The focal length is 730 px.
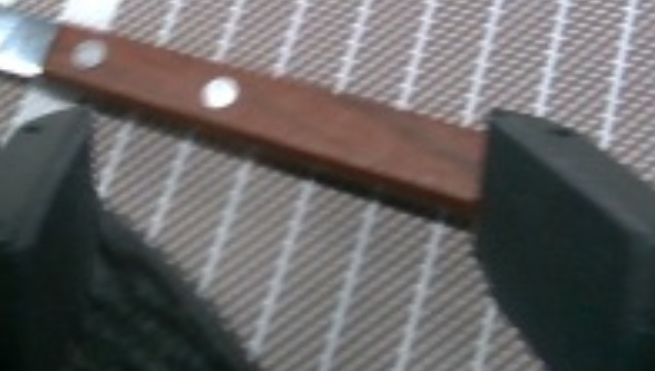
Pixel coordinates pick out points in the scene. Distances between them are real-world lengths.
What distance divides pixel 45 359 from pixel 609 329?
0.056 m

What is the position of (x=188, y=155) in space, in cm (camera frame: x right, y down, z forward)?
(-2.7, -0.6, 14.1)

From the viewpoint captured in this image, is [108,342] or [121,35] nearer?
[108,342]

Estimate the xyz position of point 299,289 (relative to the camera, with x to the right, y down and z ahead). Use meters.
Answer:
(-0.006, 0.019, 0.137)

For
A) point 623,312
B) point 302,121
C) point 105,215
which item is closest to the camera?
point 623,312

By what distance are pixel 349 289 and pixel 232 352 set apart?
0.033 meters

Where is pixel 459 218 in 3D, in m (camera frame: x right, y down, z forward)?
(0.024, 0.006, 0.142)

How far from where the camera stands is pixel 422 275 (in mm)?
139

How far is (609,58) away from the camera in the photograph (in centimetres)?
15.0

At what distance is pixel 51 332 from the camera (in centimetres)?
7.4

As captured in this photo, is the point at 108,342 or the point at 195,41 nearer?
the point at 108,342

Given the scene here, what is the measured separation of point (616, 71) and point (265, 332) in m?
0.085

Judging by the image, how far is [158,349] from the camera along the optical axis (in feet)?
0.372

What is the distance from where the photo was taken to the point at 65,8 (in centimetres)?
14.7

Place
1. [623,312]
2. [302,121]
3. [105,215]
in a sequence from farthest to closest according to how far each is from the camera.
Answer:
[302,121], [105,215], [623,312]

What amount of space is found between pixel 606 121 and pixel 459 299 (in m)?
0.045

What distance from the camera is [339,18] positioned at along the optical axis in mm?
150

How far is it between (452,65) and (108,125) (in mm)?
70

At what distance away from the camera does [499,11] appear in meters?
0.152

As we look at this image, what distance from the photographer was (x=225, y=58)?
14.6 cm

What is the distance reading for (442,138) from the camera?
0.135 meters
